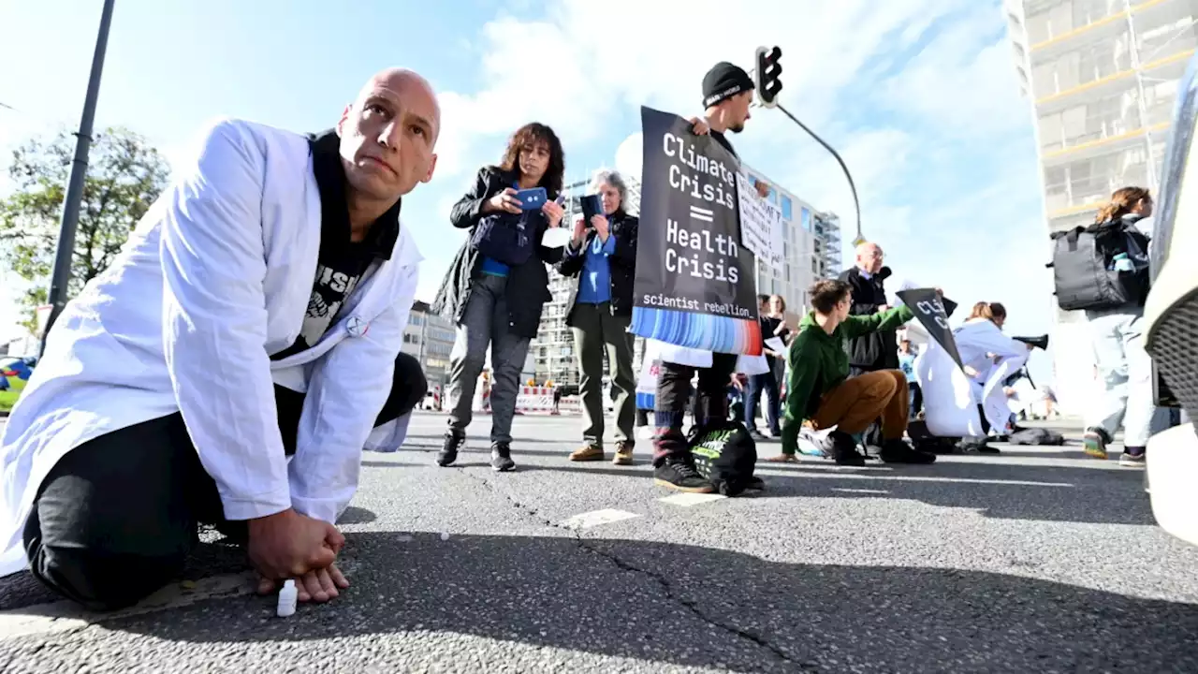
Tell me how far it is between the man holding banner at [695, 268] and the black pants at [146, 502]. Measure in feet. Leave out the unit. 6.1
Please tell me the depth of the black backpack at [1094, 270] as seen from the camera. Measure in feet. Leave out the unit. 11.7
Give the depth of the woman holding phone at [500, 281] relative to the camera. Measure in feet. Leave out the unit. 10.3
camera to the black pants at [146, 502] distance pls
Measure in feet. Leave out the unit. 4.1
Pixel [593, 290] vs the man holding banner at [695, 268]: is the first one farther from the camera? Reply YES or NO. YES.
Give the depth of pixel [151, 507] relative to the camera. Measure in feet. Leave out the unit. 4.1
